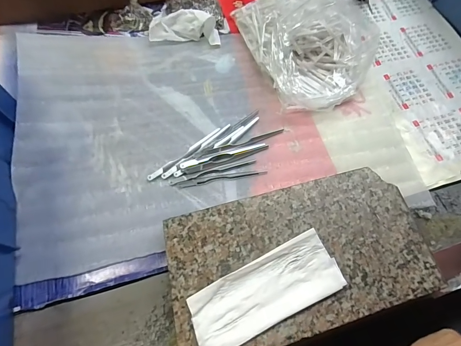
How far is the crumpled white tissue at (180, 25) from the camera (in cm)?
42.0
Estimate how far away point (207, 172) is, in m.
0.34
